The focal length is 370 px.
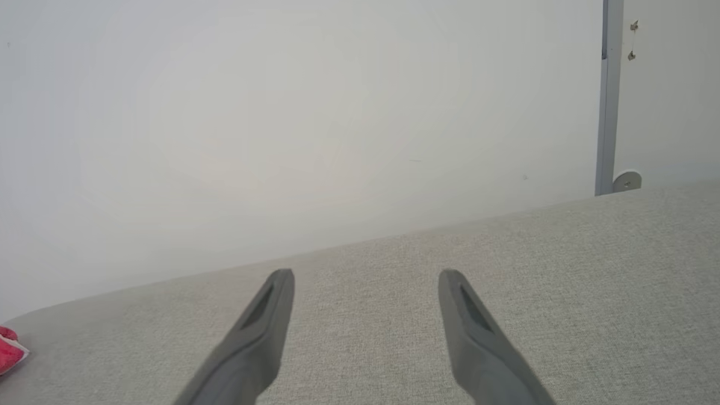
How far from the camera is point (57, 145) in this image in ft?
1.783

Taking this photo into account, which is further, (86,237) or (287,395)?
(86,237)

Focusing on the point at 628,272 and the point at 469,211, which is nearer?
the point at 628,272

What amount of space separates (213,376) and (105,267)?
2.317 ft

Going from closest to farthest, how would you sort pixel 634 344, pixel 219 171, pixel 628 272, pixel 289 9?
pixel 634 344, pixel 628 272, pixel 289 9, pixel 219 171

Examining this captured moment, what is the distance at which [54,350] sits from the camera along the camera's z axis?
1.303 ft

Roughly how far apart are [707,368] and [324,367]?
0.762 ft

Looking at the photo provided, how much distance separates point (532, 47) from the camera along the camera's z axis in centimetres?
46.4

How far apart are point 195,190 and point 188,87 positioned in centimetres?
15.4

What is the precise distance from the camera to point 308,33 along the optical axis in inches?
18.42

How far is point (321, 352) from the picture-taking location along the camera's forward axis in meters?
0.279

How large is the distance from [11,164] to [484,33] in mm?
716

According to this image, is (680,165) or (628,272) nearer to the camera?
(628,272)

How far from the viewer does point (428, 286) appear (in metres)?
0.311

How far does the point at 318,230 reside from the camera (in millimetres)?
588

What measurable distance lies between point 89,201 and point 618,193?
726 mm

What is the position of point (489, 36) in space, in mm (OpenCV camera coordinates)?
(160, -204, 460)

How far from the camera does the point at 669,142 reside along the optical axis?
1.791 feet

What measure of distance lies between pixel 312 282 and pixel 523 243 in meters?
0.203

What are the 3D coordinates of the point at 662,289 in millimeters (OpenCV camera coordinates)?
(211, 60, 250)

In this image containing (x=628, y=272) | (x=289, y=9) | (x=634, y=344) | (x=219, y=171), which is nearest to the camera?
(x=634, y=344)

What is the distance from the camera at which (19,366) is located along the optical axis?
389mm

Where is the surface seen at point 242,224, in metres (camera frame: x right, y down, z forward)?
(-0.187, 0.036, 0.589)
